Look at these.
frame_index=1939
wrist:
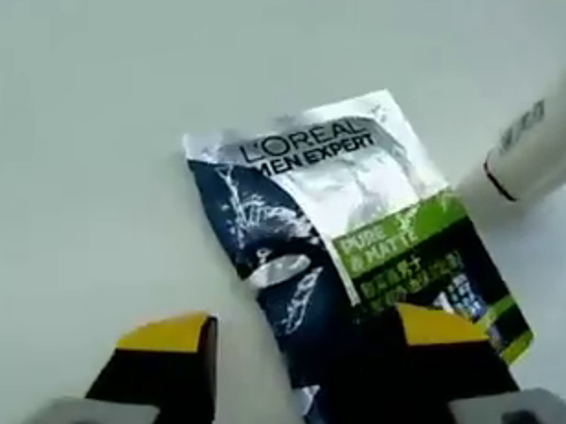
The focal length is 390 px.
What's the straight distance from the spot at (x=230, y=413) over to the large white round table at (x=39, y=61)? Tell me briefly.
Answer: Estimated: 18.6 centimetres.
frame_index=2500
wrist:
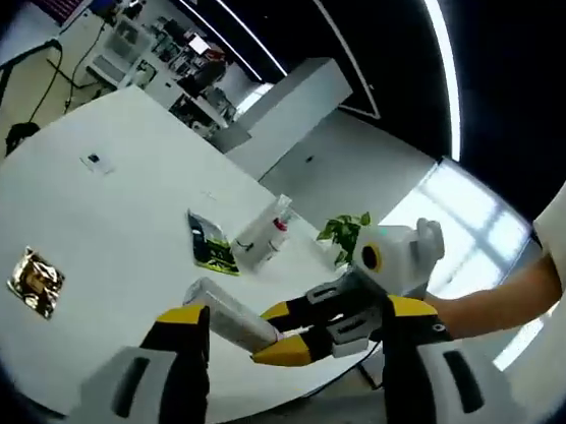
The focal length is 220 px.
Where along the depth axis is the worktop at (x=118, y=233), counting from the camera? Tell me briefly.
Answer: 25.3 centimetres.
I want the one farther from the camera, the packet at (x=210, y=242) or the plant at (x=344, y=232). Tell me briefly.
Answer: The plant, I'd say.
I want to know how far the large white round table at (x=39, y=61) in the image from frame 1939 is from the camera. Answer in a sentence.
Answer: I'd estimate 16.2 centimetres.
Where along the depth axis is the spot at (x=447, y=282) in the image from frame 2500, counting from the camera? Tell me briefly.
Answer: About 181.0 centimetres.
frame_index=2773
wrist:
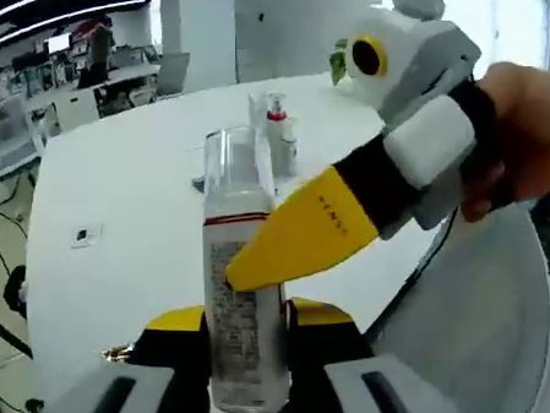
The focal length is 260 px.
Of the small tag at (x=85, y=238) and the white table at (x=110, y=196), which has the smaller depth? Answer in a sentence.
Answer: The small tag is closer to the camera.
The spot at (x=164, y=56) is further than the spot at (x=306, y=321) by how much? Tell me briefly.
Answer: Roughly 185.0 centimetres farther from the camera.
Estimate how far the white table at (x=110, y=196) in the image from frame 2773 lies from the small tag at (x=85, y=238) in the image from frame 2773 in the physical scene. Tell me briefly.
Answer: 12.9 centimetres
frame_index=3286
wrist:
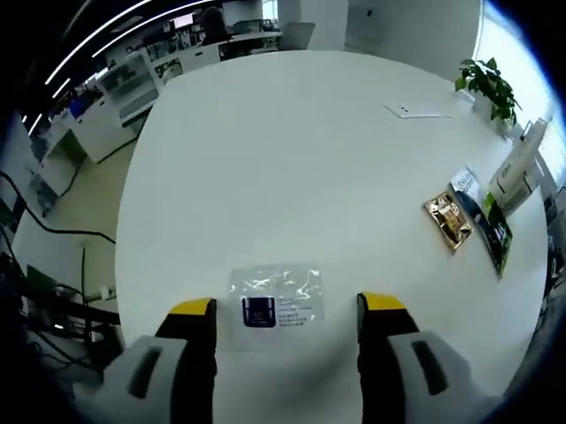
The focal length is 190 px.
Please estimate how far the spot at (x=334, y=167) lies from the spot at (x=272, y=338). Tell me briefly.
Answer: About 16.6 centimetres, straight-line.
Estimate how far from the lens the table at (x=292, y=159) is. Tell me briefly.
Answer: 19.1 centimetres or so.
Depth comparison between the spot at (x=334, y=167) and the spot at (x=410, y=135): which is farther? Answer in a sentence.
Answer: I think the spot at (x=410, y=135).
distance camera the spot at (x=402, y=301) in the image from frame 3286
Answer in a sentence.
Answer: It's 11.5 centimetres away.
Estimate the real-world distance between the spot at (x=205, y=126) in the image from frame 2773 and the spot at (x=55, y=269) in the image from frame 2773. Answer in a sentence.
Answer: That's roughly 61.4 centimetres.
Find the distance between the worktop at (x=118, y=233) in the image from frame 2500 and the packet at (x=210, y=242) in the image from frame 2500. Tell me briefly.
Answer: Best guess: 21.6 centimetres.
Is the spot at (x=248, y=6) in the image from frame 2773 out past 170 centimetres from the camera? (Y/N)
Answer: Y
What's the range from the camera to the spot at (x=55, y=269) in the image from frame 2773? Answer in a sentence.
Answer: It's 31.3 centimetres away.
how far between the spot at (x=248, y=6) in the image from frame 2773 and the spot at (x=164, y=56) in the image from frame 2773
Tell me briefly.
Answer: About 193.8 centimetres apart.
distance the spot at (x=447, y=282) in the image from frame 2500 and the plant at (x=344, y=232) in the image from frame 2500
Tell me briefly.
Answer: Around 178.9 centimetres, point to point.
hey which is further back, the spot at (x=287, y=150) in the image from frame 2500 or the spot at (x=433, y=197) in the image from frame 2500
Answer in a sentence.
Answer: The spot at (x=287, y=150) in the image from frame 2500 is further.
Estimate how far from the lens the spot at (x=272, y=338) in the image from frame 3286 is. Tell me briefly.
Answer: 10.7 centimetres from the camera.
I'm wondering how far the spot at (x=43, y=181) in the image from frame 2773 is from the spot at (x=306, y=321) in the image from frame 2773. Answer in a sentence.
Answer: I get 79.1 centimetres.
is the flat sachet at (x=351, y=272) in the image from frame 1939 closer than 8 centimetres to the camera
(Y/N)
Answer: N
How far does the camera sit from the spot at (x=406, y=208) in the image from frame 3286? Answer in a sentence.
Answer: It's roughly 15.8 centimetres from the lens.
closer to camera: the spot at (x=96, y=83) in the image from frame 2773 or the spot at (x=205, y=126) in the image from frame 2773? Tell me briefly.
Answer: The spot at (x=205, y=126) in the image from frame 2773.
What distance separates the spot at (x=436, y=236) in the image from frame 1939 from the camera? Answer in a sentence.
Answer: The depth is 17.1 centimetres.
